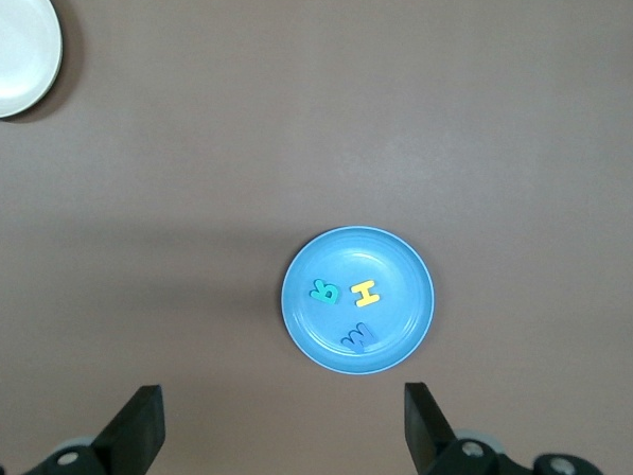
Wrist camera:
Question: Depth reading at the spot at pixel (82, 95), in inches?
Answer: around 21.5in

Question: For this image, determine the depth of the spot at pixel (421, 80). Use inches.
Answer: around 20.8in

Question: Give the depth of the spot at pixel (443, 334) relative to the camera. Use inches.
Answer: around 21.9in

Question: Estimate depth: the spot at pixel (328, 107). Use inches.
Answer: around 21.1in

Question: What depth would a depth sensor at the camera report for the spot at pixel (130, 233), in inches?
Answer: around 22.0in

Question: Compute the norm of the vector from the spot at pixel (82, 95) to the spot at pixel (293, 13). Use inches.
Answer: around 11.9in

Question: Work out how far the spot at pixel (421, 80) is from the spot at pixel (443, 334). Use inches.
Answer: around 13.3in

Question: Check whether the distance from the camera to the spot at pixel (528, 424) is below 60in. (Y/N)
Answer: Y

